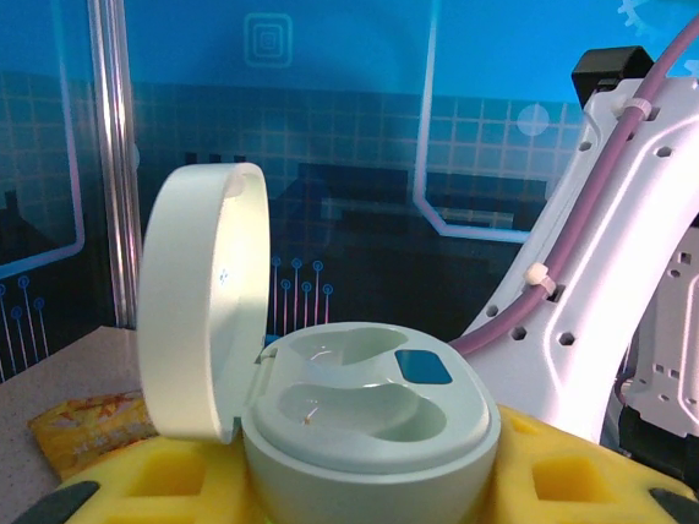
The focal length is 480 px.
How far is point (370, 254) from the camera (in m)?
0.767
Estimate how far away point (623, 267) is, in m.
0.187
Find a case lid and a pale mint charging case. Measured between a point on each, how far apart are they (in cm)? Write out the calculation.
Case lid: at (205, 304), depth ~ 5.2 cm
Pale mint charging case: at (376, 445), depth ~ 5.9 cm
Difference across the image ~ 2.6 cm
Depth difference = 5.9 - 5.2 = 0.7 cm
Distance = sqrt(difference across the image**2 + depth difference**2) = sqrt(2.6**2 + 0.7**2) = 2.7 cm
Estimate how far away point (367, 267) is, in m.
0.774
